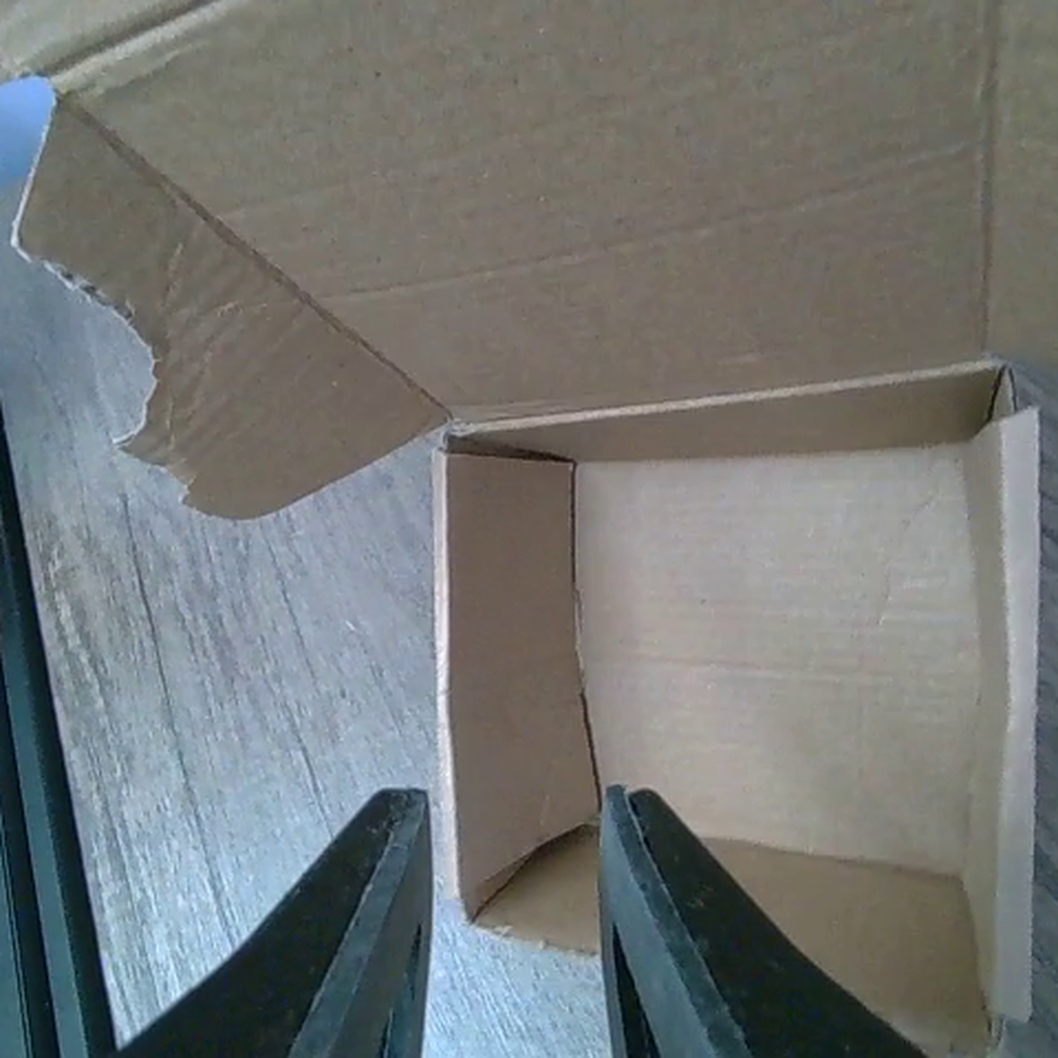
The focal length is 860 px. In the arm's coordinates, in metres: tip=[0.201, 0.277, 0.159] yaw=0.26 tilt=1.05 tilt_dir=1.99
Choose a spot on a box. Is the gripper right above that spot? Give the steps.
Box: at (697, 258)
Spot straight below the gripper: (672, 986)
Error right in the image ≈ 0.030 m
Error up in the image ≈ 0.074 m
Image right, in the arm's axes = (cos(yaw), sin(yaw)) = (cos(0.26), sin(0.26)) = (0.966, 0.257)
Image up, in the arm's axes = (-sin(yaw), cos(yaw)) = (-0.257, 0.966)
Move = error right × image right + error up × image up = 0.030 × (0.966, 0.257) + 0.074 × (-0.257, 0.966) = (0.010, 0.079) m
New position = tip + move = (0.201, 0.277) + (0.010, 0.079) = (0.211, 0.356) m
Distance to move = √(0.010² + 0.079²) = 0.080 m
Lined up (within 0.02 m)? 0.080 ≥ 0.02, so no
